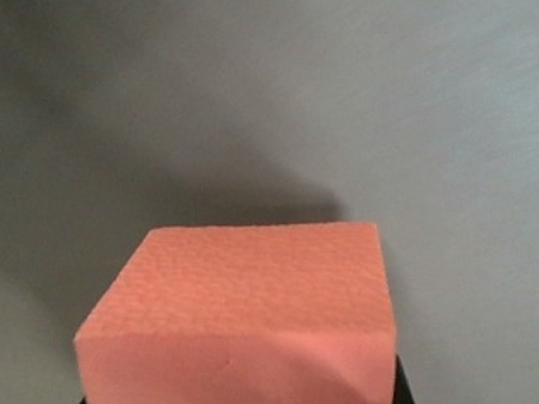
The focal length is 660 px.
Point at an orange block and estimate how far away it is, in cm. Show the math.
Pixel: (238, 344)
Edge pixels: (84, 386), (392, 386)
Size in the image = 392 - 84 = 308 px
Actual size ~ 5.7 cm
Distance = focal length * actual size / size in the image = 660 * 5.7 / 308 = 12.2 cm
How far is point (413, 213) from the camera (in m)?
0.19
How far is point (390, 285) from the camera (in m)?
0.20
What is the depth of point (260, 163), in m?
0.19
